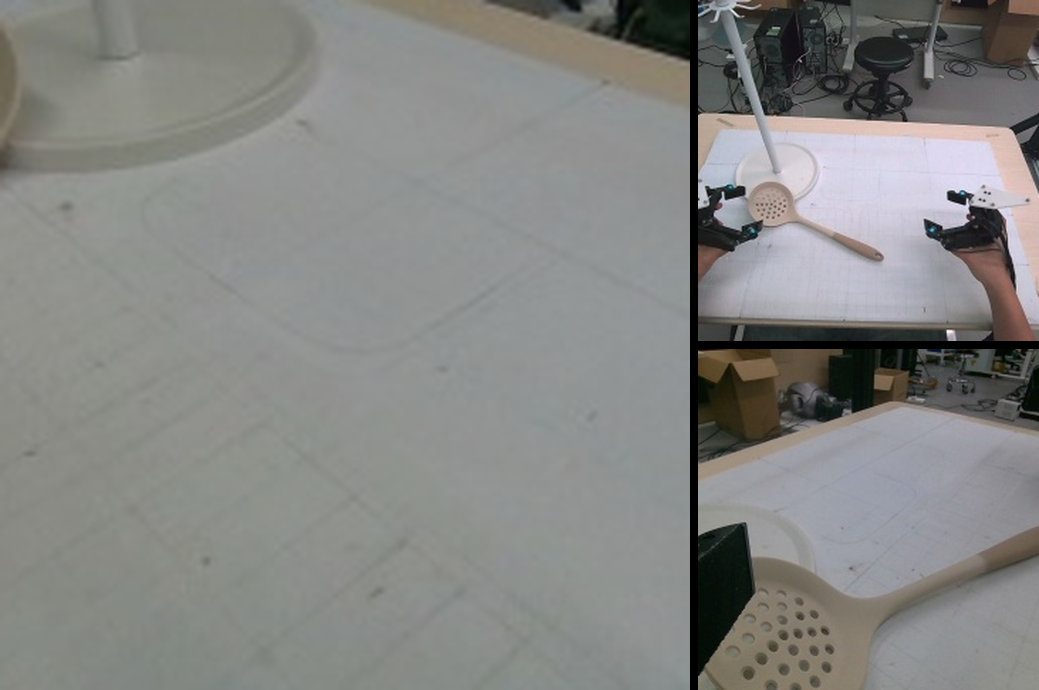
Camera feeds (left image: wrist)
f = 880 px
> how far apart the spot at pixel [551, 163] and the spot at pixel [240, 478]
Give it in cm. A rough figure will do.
From the spot at pixel [551, 163] to the spot at pixel [240, 478] it is 21 cm.
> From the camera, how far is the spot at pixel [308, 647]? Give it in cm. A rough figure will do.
The depth of the spot at pixel [308, 647] is 21 cm.
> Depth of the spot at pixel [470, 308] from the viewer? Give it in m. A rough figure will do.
The distance from the camera to the spot at pixel [470, 308] is 0.30 m.
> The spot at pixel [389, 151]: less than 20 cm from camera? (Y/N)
N
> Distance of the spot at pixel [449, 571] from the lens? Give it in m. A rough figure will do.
From the viewpoint of this photo, the spot at pixel [449, 571] is 0.22 m away.
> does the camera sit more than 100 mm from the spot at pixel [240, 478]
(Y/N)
Y
